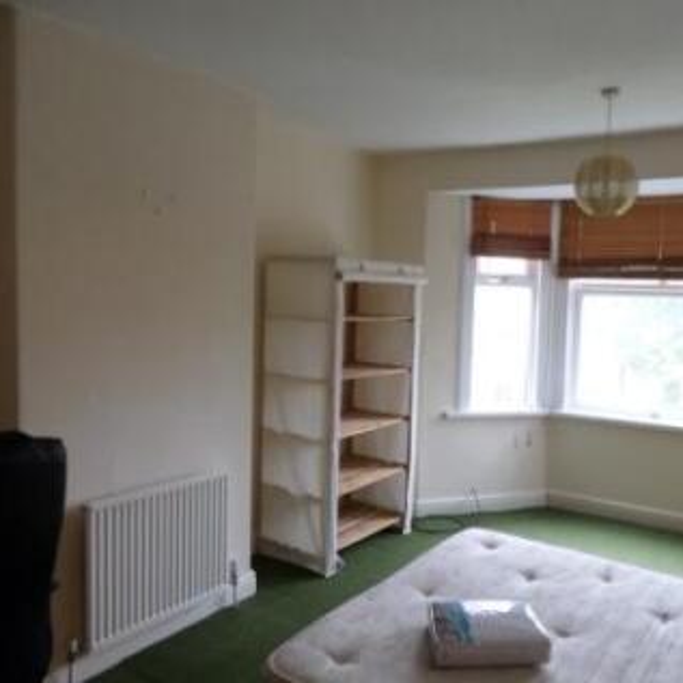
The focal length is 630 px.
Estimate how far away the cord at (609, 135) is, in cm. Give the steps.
Opposite edges: (610, 86), (610, 153)
Real span ≈ 30.3 cm
Apparent span = 153 − 86 = 67 px
Distance from the camera = focal length × real span ÷ apparent span = 630 × 30.3 ÷ 67 = 284.9 cm
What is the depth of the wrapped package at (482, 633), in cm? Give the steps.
Opposite edges: (427, 634), (550, 634)
Real span ≈ 40.3 cm
Apparent span = 550 − 427 = 123 px
Distance from the camera = focal length × real span ÷ apparent span = 630 × 40.3 ÷ 123 = 206.4 cm
